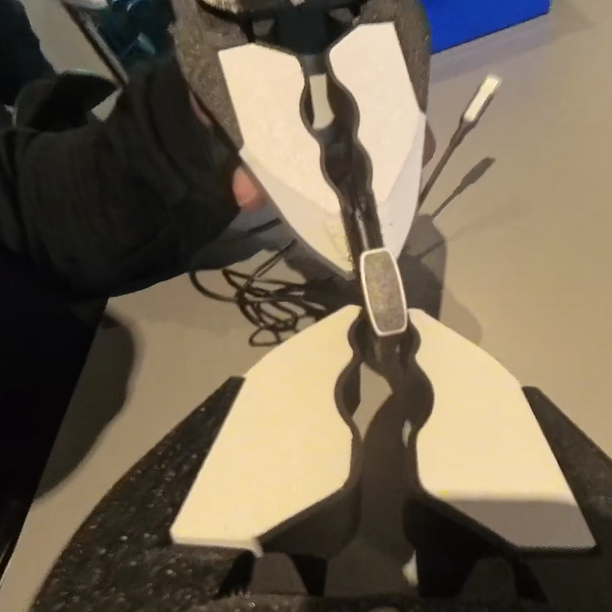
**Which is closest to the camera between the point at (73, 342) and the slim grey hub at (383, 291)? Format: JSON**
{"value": "slim grey hub at (383, 291)"}

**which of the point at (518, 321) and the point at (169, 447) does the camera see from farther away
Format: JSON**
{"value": "point at (518, 321)"}

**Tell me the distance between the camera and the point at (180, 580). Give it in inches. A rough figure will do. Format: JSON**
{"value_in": 2}

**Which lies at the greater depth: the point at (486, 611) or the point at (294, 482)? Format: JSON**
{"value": "point at (294, 482)"}

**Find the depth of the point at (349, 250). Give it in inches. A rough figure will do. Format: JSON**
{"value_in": 5}

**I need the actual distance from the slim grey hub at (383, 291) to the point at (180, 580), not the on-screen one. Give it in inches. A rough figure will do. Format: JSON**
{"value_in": 3}

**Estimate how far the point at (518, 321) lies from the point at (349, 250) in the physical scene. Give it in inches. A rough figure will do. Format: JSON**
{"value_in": 5}

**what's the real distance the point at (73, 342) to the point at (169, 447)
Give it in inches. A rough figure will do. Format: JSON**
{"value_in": 13}

